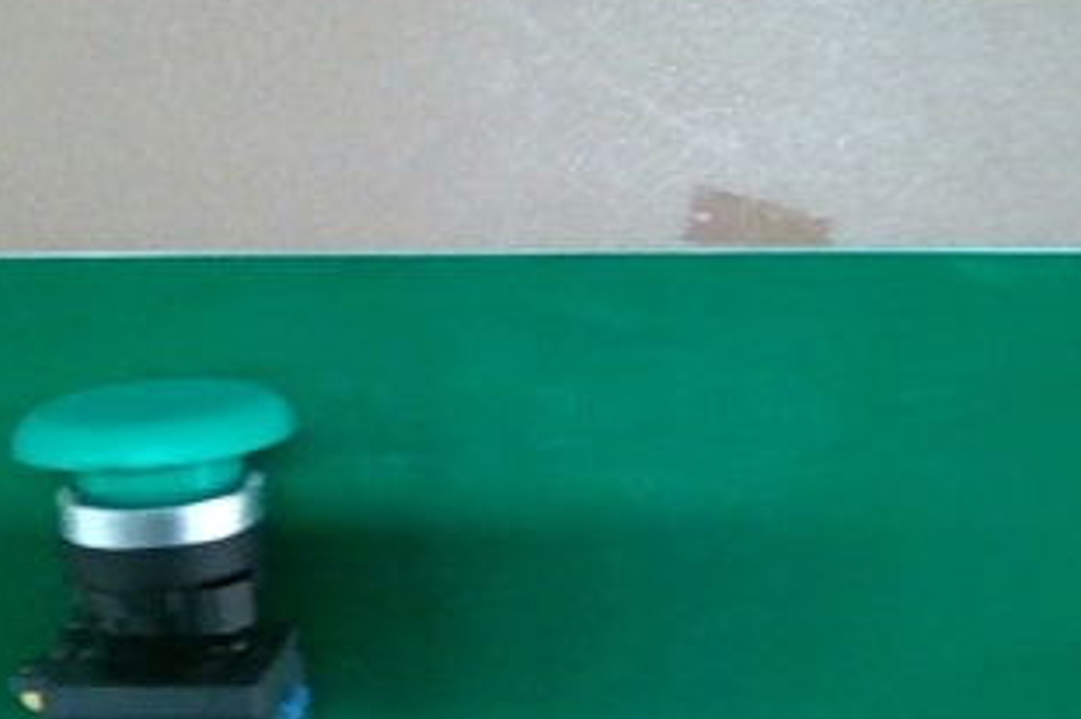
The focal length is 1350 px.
How much does the green-capped button near column 144, row 445 measure along its longest side? Give it in m.
Answer:
0.039 meters
